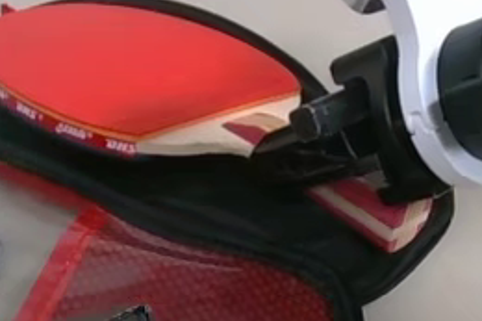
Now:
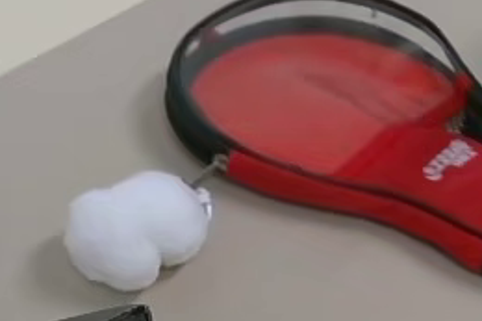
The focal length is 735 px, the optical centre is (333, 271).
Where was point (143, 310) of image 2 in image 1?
on the gripper
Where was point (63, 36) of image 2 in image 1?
out of view
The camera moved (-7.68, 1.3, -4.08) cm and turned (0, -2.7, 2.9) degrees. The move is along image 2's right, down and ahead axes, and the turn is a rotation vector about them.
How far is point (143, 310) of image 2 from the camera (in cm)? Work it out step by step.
Match in image 1: it moves with the camera, so can't triangulate
Depth ~ 10.3 cm
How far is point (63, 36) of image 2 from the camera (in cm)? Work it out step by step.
Match in image 1: out of view, so can't triangulate
Depth ~ 48.8 cm
